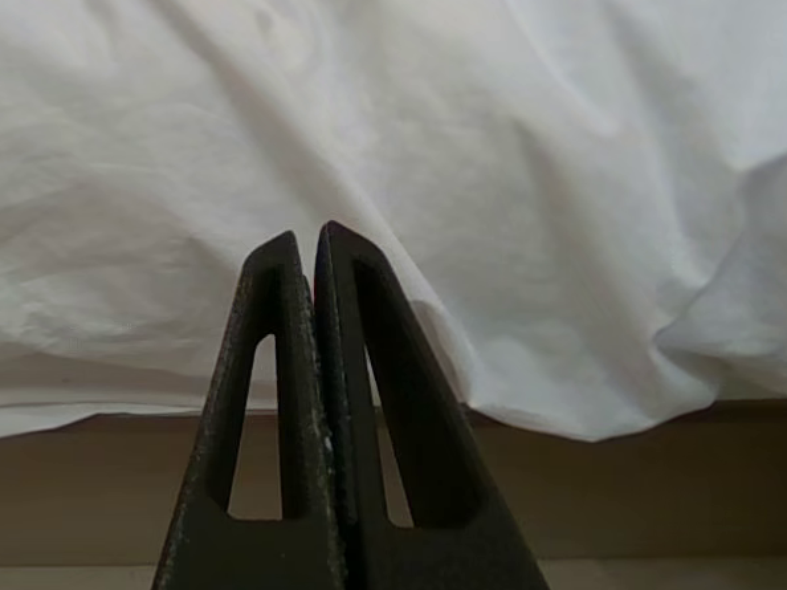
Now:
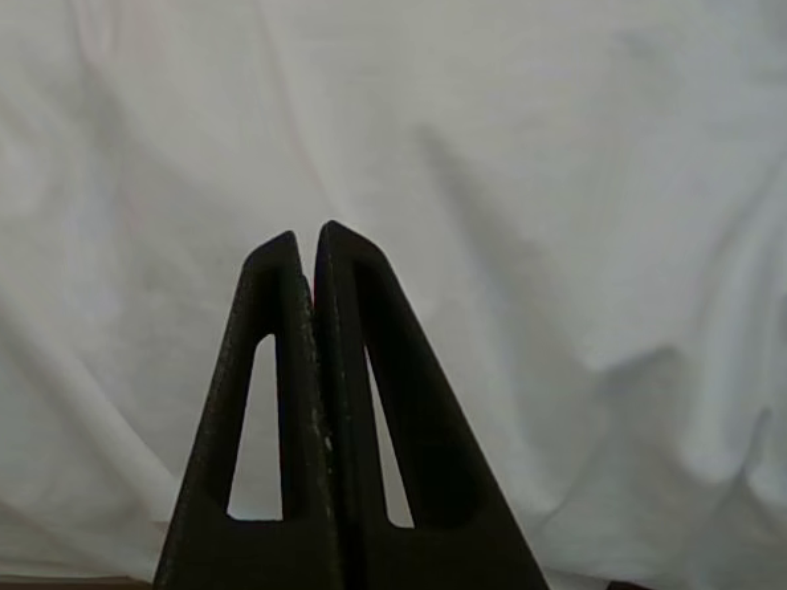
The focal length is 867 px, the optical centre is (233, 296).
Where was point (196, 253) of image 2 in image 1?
[441, 89]
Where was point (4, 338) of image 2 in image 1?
[290, 160]
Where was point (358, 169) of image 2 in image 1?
[555, 27]
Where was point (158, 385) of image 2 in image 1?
[405, 195]
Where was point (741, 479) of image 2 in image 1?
out of view
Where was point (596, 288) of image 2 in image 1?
[738, 111]
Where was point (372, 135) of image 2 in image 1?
[564, 3]
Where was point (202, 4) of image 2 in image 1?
out of view
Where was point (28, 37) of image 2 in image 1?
out of view
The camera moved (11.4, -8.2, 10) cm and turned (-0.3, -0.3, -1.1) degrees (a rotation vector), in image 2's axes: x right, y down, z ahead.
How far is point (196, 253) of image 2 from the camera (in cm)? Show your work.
Same point in image 1: (441, 89)
Lens distortion: small
Without the rotation = (441, 89) rotated by (0.3, 0.3, 1.1) degrees = (450, 88)
Shift in x = 450 - 196 = 254 px
Pixels from centre = 450 - 233 = 217 px
Depth = (focal length * move right - pixels from centre * move ahead) / shift = (867 * 11.4 - 217 * 10) / 254 = (9883.8 - 2170) / 254 = 7713.8 / 254 = 30.4 cm
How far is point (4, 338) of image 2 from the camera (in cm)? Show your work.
Same point in image 1: (290, 160)
Lens distortion: small
Without the rotation = (290, 160) rotated by (0.3, 0.3, 1.1) degrees = (297, 156)
Shift in x = 297 - 4 = 293 px
Pixels from centre = 297 - 233 = 64 px
Depth = (focal length * move right - pixels from centre * move ahead) / shift = (867 * 11.4 - 64 * 10) / 293 = (9883.8 - 640) / 293 = 9243.8 / 293 = 31.5 cm
